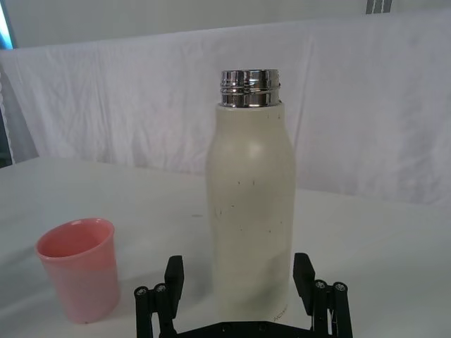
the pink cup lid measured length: 0.102 metres
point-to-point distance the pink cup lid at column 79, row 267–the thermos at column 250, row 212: 0.170 metres
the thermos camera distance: 0.169 metres
